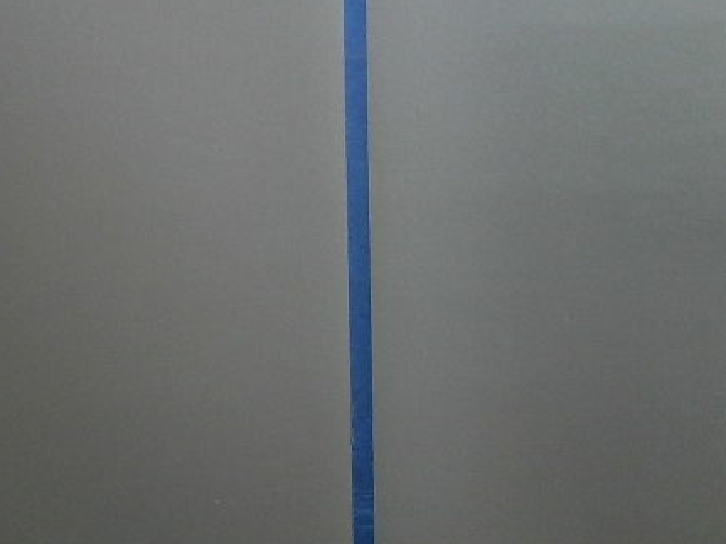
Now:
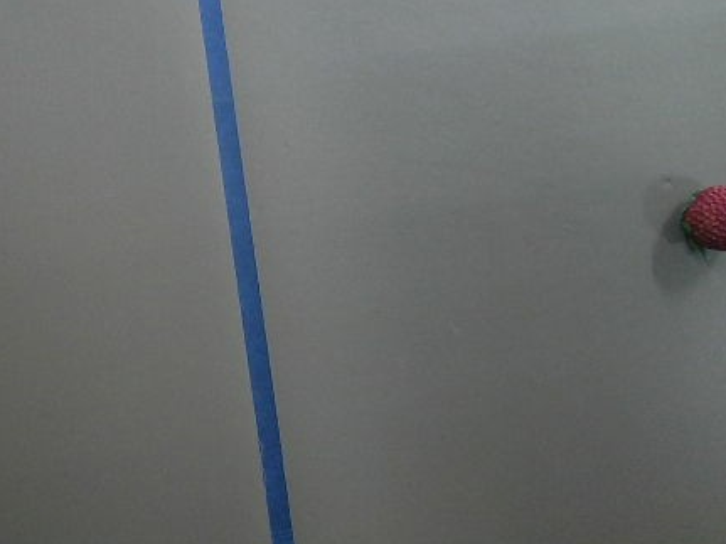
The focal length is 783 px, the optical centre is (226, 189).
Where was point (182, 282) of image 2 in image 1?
[293, 238]
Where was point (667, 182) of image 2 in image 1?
out of view
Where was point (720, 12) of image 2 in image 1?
out of view
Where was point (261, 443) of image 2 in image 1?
[353, 405]
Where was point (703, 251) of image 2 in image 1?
out of view
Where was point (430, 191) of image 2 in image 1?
[560, 173]
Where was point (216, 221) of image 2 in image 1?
[334, 181]
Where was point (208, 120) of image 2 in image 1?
[337, 76]
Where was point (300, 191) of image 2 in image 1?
[424, 159]
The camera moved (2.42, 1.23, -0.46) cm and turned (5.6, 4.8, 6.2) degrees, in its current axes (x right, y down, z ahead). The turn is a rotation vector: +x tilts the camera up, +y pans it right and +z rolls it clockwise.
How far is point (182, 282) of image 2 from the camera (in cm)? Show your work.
Match in image 1: (293, 238)
Lens distortion: small
Corrected for the turn = (293, 238) rotated by (-5.6, -4.8, -6.2) degrees = (237, 311)
Parallax in x = 237 - 182 = 55 px
Pixels from centre = 237 - 226 = 11 px
Depth = (focal length * move right - pixels from centre * move ahead) / parallax = (783 * 2.42 - 11 * (-0.46)) / 55 = (1894.86 - (-5.06)) / 55 = 1899.92 / 55 = 34.5 cm
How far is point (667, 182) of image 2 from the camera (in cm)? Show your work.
Match in image 1: out of view, so can't triangulate
Depth by eye: about 37.1 cm
